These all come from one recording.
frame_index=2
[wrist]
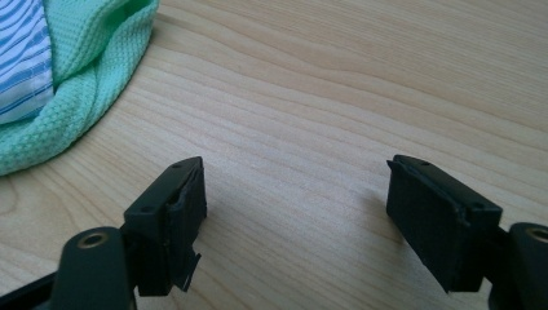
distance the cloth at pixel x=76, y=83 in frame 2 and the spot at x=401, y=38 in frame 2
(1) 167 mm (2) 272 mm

1

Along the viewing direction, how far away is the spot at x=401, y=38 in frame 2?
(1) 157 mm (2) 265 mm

1

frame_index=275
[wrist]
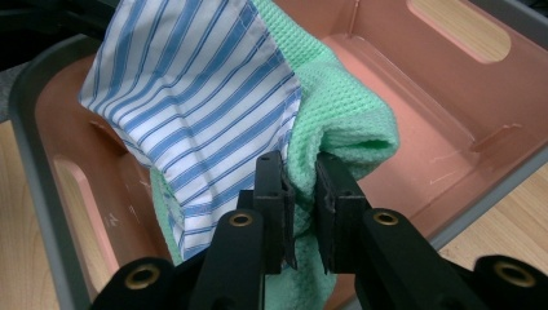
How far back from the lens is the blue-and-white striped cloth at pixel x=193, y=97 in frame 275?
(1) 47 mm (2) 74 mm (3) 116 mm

3

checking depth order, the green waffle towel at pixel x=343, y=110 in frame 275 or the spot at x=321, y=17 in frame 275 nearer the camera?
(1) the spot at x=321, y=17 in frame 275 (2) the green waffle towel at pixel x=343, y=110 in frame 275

2

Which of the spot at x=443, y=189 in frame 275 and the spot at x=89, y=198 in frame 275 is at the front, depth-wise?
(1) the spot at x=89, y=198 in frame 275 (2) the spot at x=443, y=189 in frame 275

1

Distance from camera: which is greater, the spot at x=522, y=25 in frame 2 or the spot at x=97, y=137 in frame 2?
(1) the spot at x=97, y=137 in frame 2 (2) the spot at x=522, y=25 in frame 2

2

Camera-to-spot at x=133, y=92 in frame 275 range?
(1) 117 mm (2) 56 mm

1

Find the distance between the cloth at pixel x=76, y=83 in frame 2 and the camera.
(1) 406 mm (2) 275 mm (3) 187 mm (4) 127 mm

4

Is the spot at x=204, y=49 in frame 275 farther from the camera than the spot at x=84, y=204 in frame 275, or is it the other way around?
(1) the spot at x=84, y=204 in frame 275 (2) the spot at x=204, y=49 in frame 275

1

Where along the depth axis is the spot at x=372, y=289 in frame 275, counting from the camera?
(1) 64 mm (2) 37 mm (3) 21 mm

1

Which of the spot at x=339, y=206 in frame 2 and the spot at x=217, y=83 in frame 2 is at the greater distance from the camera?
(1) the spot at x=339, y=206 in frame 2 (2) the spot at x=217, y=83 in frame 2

2

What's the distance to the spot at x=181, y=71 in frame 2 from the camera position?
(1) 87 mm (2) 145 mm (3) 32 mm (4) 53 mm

2

